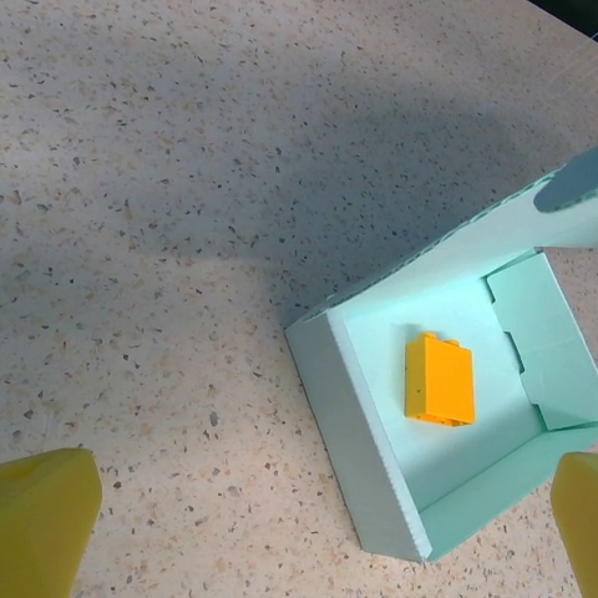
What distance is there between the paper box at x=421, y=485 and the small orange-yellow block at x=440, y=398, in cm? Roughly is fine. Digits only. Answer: 4
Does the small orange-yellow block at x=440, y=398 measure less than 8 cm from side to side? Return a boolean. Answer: true
